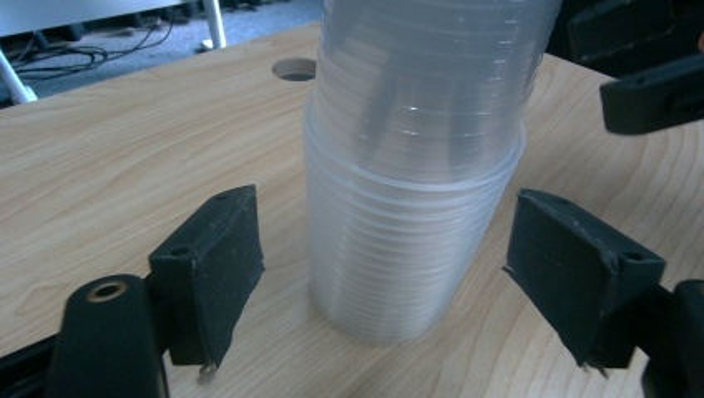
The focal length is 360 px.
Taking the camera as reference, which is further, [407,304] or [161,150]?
[161,150]

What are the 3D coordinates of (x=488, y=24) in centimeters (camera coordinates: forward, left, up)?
(7.5, -2.9, 3.7)

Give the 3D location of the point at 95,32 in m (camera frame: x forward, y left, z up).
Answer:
(1.729, 1.241, 0.810)

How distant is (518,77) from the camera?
89mm

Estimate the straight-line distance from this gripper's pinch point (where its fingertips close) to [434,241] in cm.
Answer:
1.8

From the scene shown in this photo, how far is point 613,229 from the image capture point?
0.252 ft

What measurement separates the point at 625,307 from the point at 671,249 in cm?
20.1

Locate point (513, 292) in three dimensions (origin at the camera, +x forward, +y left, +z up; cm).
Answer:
(18.7, -8.4, -4.9)

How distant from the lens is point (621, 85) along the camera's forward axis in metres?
0.132

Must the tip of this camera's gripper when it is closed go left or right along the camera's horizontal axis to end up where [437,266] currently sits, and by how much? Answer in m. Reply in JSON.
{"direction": "right", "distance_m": 0.020}

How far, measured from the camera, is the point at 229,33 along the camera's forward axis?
6.006 feet

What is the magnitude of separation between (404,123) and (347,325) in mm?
106

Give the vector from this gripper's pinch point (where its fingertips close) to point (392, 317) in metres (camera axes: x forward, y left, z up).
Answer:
(0.034, -0.007, -0.041)

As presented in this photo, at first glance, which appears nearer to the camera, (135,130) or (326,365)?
(326,365)

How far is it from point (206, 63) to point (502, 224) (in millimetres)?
300

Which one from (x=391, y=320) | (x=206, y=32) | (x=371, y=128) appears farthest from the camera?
(x=206, y=32)

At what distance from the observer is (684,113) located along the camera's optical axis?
0.421 feet

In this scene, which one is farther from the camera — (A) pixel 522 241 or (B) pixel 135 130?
(B) pixel 135 130

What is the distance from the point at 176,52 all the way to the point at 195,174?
1.712 meters

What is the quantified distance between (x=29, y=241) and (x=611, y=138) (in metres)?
0.408

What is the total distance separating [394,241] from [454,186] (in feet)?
0.087

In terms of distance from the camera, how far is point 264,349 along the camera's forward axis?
0.522 feet

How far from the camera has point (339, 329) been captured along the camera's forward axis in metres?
0.167

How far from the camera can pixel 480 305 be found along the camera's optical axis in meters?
0.180

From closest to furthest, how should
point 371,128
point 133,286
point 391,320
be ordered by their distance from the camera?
point 133,286 < point 371,128 < point 391,320

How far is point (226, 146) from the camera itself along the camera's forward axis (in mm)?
257

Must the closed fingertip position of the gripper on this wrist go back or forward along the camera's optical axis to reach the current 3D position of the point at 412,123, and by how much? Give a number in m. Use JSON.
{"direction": "back", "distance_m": 0.024}
